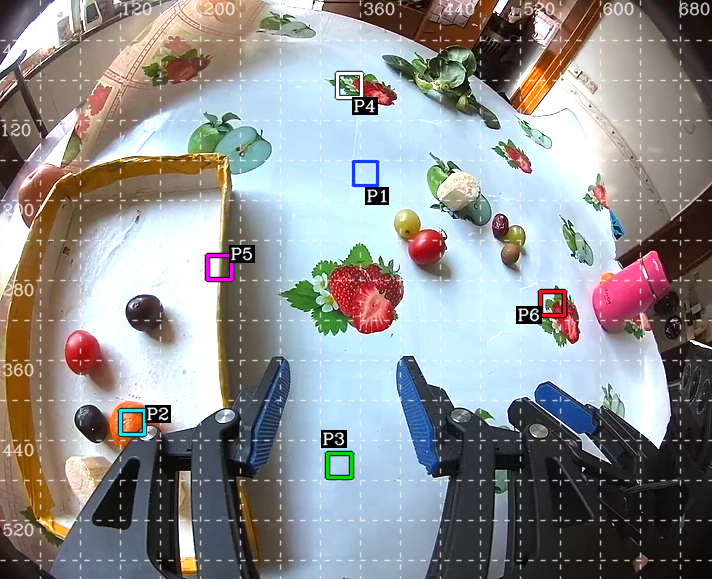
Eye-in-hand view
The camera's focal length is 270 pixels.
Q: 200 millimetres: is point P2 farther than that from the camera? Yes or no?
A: No.
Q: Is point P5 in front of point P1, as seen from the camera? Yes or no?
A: Yes.
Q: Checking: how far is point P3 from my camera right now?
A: 155 millimetres.
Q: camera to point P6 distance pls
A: 250 millimetres.
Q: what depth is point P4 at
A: 267 millimetres.
